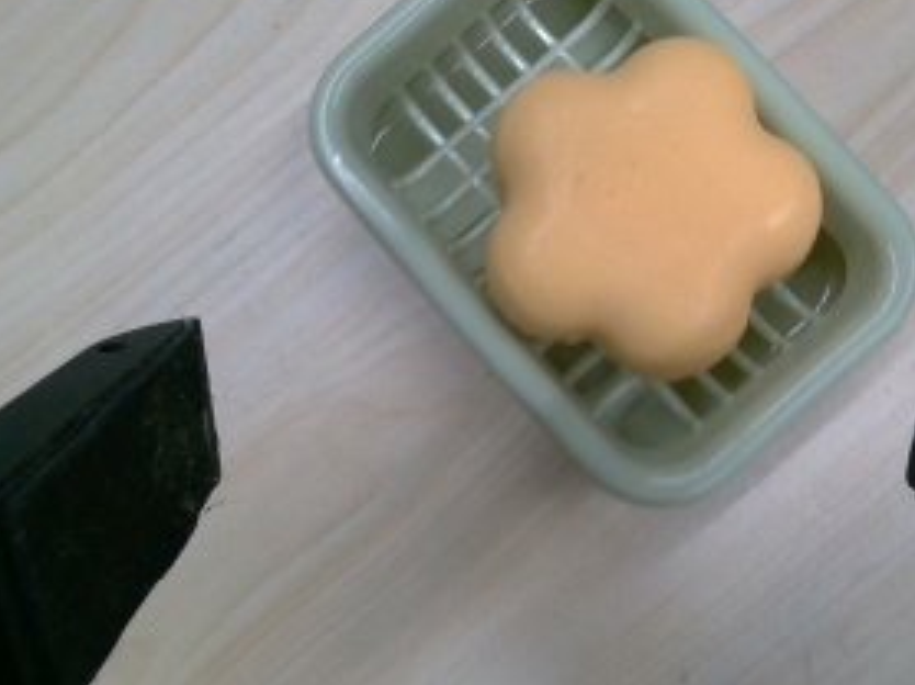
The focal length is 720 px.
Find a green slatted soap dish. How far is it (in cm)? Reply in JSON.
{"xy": [854, 238], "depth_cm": 15.1}
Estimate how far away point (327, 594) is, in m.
0.180
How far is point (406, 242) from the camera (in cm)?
14.8
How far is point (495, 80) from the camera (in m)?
0.167
